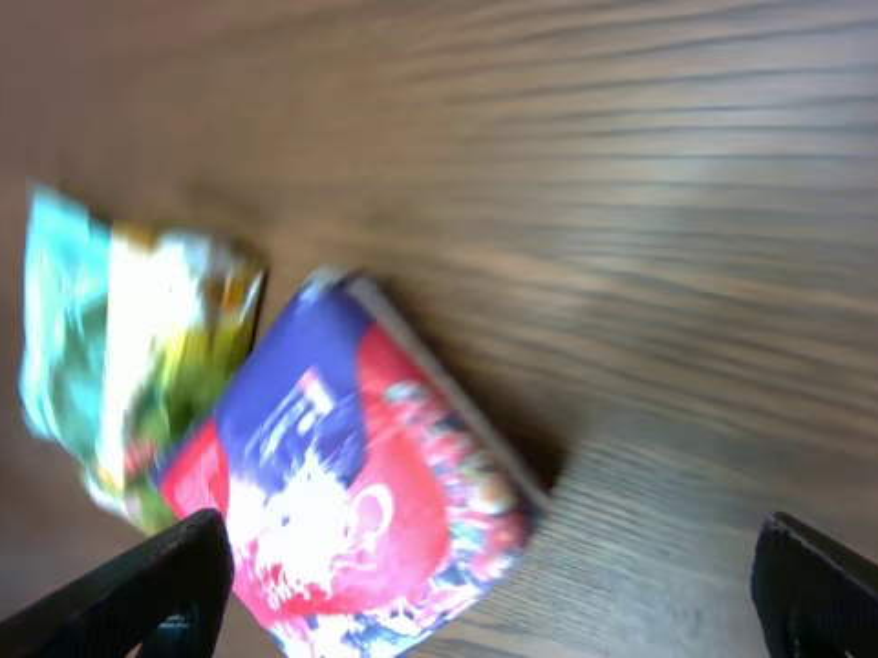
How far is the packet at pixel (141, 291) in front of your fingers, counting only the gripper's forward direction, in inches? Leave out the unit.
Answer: 6.1
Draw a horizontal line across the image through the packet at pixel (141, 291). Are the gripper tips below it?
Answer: yes
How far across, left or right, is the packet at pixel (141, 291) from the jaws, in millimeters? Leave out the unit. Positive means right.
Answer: -145
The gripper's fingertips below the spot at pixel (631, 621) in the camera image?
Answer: no
